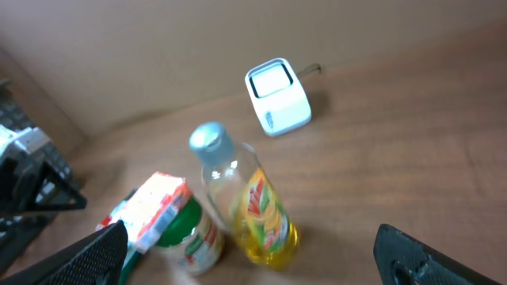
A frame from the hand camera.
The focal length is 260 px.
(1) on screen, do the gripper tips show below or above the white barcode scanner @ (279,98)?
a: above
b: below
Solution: b
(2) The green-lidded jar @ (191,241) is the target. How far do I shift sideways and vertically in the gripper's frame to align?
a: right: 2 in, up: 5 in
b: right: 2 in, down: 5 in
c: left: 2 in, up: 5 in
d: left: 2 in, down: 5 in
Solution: d
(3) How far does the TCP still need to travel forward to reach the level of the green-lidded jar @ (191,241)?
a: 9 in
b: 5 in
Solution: b
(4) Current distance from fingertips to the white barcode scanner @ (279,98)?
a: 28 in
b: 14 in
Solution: b
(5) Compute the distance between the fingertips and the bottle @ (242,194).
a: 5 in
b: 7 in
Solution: a
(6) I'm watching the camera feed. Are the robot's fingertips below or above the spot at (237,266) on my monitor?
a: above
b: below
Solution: a
